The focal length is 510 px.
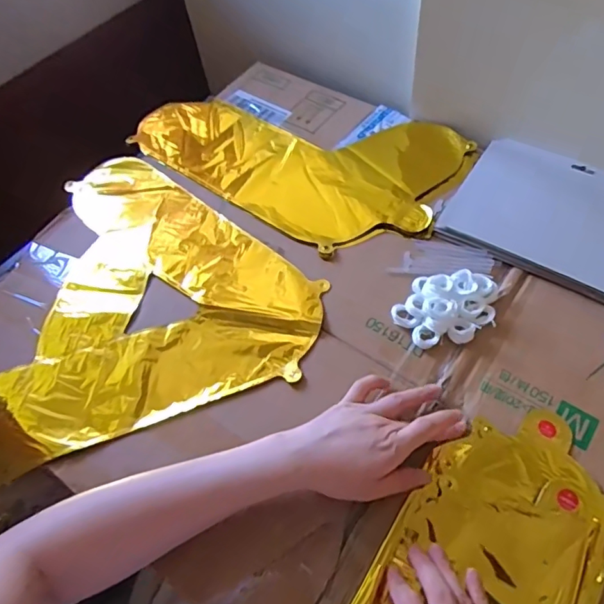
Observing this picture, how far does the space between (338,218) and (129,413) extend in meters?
0.303

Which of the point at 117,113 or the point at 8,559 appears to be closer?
the point at 8,559

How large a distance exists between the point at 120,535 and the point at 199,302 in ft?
0.806

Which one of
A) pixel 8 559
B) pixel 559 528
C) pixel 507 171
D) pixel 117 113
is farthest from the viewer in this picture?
pixel 117 113

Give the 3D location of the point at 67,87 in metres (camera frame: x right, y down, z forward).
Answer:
(-0.471, -0.430, 1.035)

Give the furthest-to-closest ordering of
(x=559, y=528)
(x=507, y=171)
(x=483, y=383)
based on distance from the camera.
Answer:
(x=507, y=171), (x=483, y=383), (x=559, y=528)

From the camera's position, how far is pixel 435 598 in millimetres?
358

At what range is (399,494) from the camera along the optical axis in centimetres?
42.4

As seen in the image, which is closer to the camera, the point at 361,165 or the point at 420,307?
the point at 420,307

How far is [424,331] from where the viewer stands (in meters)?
0.496

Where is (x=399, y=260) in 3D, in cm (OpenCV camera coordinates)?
(10.5, -4.5, 55.3)

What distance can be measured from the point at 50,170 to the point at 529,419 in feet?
3.446

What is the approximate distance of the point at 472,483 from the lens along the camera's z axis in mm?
423

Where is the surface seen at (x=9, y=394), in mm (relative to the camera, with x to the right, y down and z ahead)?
(-283, 89, 503)

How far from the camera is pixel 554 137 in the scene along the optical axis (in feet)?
2.130

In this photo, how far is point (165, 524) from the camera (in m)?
0.379

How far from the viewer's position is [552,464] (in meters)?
0.418

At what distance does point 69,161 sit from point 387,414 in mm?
982

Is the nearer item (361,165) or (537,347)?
(537,347)

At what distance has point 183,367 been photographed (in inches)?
19.68

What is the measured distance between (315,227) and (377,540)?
329 mm

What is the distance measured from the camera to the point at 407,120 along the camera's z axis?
0.680 m

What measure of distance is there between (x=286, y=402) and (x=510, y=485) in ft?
0.660
